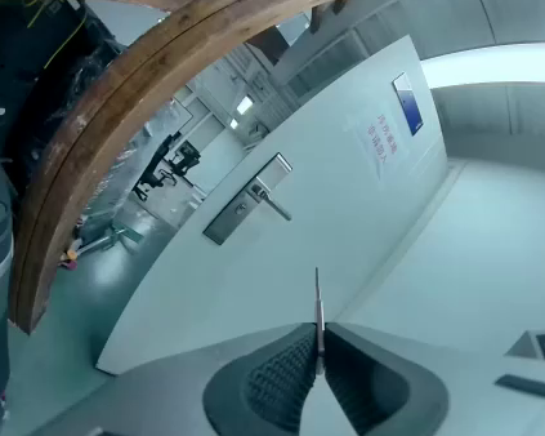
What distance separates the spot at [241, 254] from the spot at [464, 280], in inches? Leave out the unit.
40.3
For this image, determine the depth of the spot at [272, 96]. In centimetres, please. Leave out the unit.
304.5
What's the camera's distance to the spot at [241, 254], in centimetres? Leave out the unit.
67.6
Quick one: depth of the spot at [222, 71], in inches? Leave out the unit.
132.6
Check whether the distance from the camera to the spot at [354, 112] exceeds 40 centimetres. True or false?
true
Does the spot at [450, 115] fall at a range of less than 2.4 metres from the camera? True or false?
true
